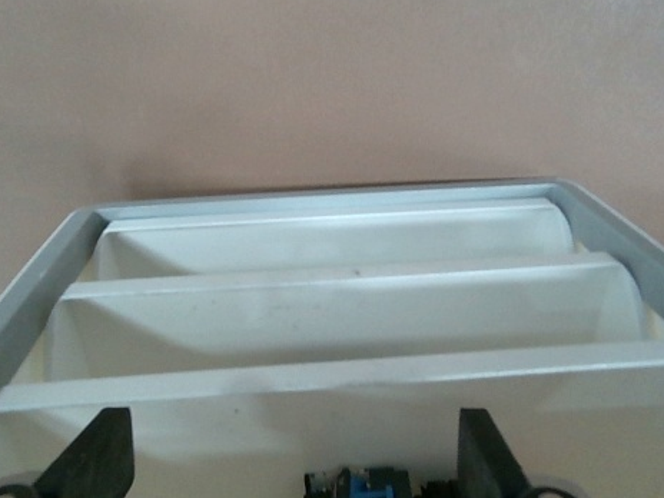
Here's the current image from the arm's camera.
**Question:** Please determine how far apart the point at (588, 211) and the top drawer at pixel (284, 432) are. I need it in millimetres. Just the number.
**Answer:** 191

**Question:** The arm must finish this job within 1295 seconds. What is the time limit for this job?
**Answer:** 1295 seconds

**Question:** Work out how much farther the point at (561, 142) lies from the camera than the point at (342, 289) does. I need it in millimetres. Just the number.
**Answer:** 63

**Question:** What is the depth value of the point at (445, 296)? I need it in millimetres. Just the number.
**Answer:** 253

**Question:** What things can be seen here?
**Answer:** There are white drawer-like compartments, a grey frame, a plain beige-pink surface, two black gripper fingers and a small black and blue part.

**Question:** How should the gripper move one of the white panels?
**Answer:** Take hold of its upper edge gently and move it slowly, without forcing it or scraping the rim.

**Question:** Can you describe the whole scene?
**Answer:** A white unit with drawer-like compartments and a grey rim stands against a plain pinkish-beige surface. Two dark gripper fingers reach in from the bottom edge, with a small black and blue part between them. The compartments that can be seen into look empty.

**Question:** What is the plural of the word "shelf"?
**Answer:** The plural of "shelf" is "shelves".

